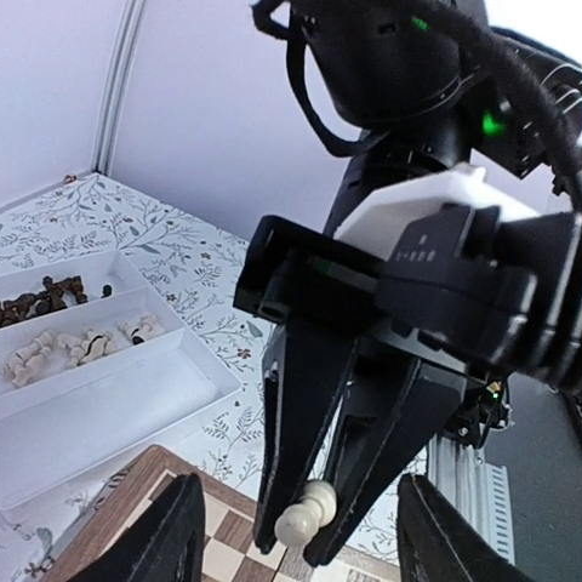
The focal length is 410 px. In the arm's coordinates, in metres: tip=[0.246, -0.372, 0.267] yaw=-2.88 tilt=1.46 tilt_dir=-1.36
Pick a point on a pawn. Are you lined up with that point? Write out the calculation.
Pawn: at (301, 520)
Where the gripper would land, going straight down: (301, 494)
Gap right in the image: about 0.007 m
Gap up in the image: about 0.001 m
Image right, in the arm's axes = (cos(yaw), sin(yaw)) = (cos(-2.88), sin(-2.88)) = (-0.966, -0.259)
Image up, in the arm's axes = (-sin(yaw), cos(yaw)) = (0.259, -0.966)
Move = gap right * image right + gap up * image up = 0.007 * (-0.966, -0.259) + 0.001 * (0.259, -0.966) = (-0.007, -0.003) m
New position = tip + move = (0.246, -0.372) + (-0.007, -0.003) = (0.239, -0.375) m
Distance to move = sqrt((-0.007)^2 + (-0.003)^2) = 0.008 m
Lined up (within 0.02 m)? 0.008 < 0.02, so yes
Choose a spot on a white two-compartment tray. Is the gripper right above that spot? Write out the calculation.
White two-compartment tray: at (58, 427)
Where the gripper would land, going straight down: (301, 494)
Gap right in the image: about -0.142 m
Gap up in the image: about 0.151 m
Image right, in the arm's axes = (cos(yaw), sin(yaw)) = (cos(-2.88), sin(-2.88)) = (-0.966, -0.259)
Image up, in the arm's axes = (-sin(yaw), cos(yaw)) = (0.259, -0.966)
Move = gap right * image right + gap up * image up = -0.142 * (-0.966, -0.259) + 0.151 * (0.259, -0.966) = (0.176, -0.109) m
New position = tip + move = (0.246, -0.372) + (0.176, -0.109) = (0.422, -0.481) m
Distance to move = sqrt(0.176^2 + (-0.109)^2) = 0.207 m
Lined up (within 0.02 m)? 0.207 >= 0.02, so no
